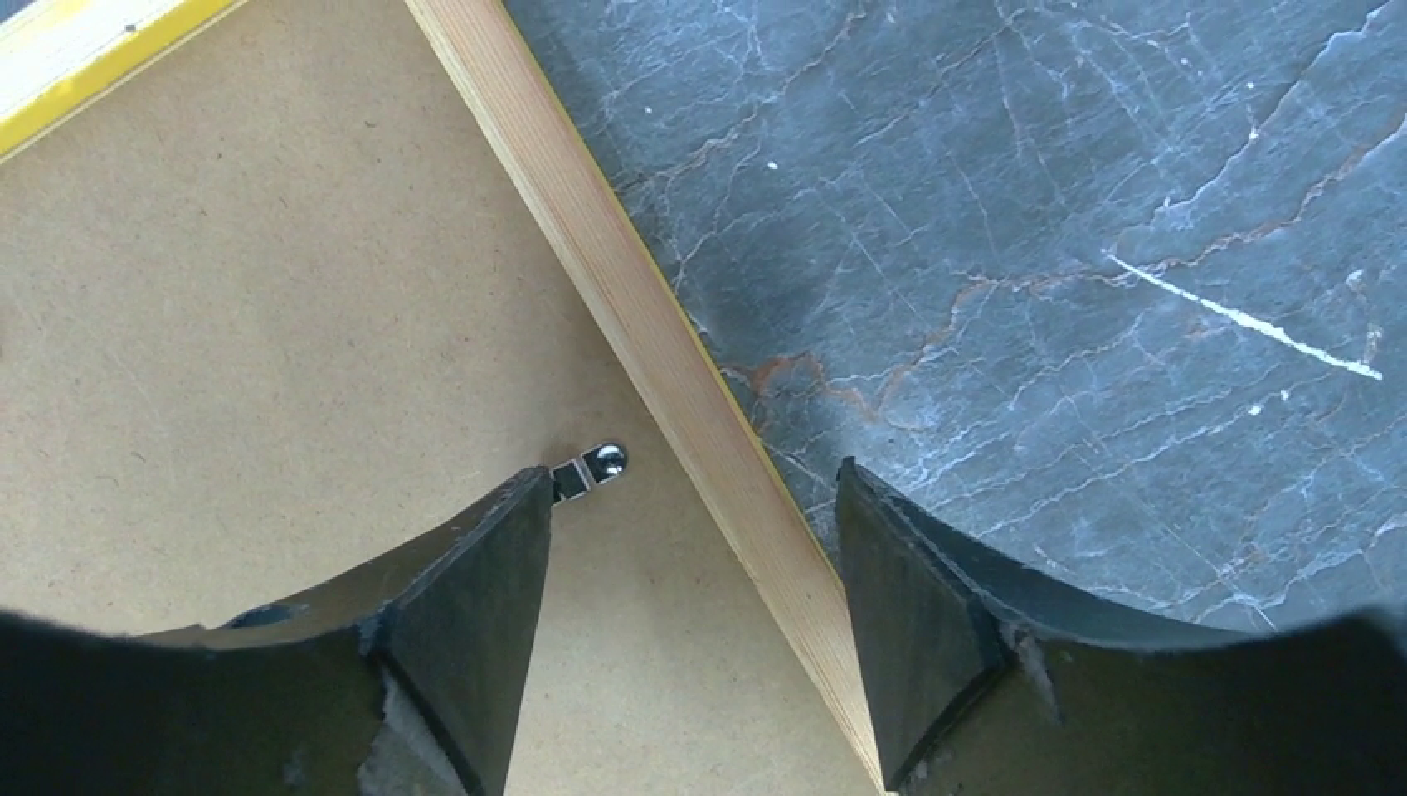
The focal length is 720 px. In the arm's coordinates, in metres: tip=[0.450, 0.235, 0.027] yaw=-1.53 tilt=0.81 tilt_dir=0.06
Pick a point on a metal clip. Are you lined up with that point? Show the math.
Metal clip: at (588, 471)
Spot straight below the gripper: (692, 478)
Offset right in the image: about -0.023 m
Offset up in the image: about 0.001 m
Image right, in the arm's axes = (cos(yaw), sin(yaw)) = (cos(-1.53), sin(-1.53)) = (0.041, -0.999)
Image up, in the arm's axes = (-sin(yaw), cos(yaw)) = (0.999, 0.041)
Move = offset right * image right + offset up * image up = -0.023 * (0.041, -0.999) + 0.001 * (0.999, 0.041) = (0.000, 0.023) m
Target = tip + move = (0.450, 0.235) + (0.000, 0.023) = (0.450, 0.258) m
Length of the move = sqrt(0.000^2 + 0.023^2) = 0.023 m
Lined up (within 0.02 m)? 0.023 >= 0.02, so no
